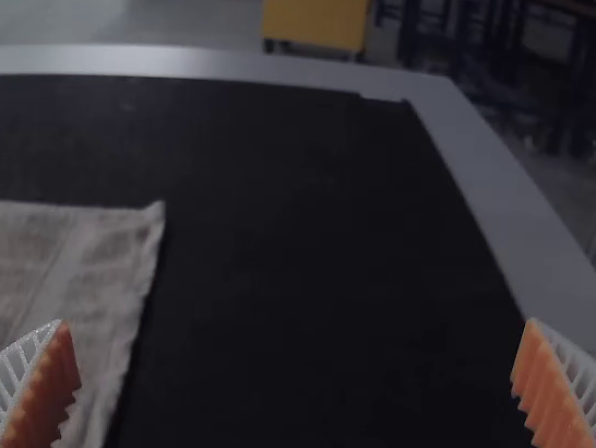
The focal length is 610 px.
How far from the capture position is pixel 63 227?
1.568 ft

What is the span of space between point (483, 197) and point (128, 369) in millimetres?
441

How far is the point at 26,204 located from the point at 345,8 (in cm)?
343.0

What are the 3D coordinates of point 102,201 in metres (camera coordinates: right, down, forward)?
(-0.179, -0.021, 0.527)

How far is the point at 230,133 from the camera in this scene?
70.3cm

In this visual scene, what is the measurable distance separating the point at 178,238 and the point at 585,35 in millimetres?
3084

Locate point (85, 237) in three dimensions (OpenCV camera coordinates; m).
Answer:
(-0.174, 0.010, 0.468)

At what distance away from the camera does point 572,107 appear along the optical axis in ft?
10.015

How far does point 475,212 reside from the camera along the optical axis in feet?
1.987

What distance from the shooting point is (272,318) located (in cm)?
41.5

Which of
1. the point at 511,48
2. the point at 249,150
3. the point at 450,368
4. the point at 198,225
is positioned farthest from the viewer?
the point at 511,48

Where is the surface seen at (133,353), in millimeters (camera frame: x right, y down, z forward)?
(-105, 82, 366)

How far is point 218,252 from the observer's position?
1.567 feet

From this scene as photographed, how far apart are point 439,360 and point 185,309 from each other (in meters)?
0.179

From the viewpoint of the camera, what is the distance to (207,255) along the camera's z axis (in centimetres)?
47.4

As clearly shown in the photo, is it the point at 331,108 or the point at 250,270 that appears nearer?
the point at 250,270

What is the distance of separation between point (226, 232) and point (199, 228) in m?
0.023

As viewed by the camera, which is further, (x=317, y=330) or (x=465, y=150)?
(x=465, y=150)

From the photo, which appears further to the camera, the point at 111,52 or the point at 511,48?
the point at 511,48

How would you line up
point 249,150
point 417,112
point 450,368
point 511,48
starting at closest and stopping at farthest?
1. point 450,368
2. point 249,150
3. point 417,112
4. point 511,48

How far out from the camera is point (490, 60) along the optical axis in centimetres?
367.6

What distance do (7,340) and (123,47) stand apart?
833 mm

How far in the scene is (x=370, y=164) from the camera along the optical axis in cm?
67.4
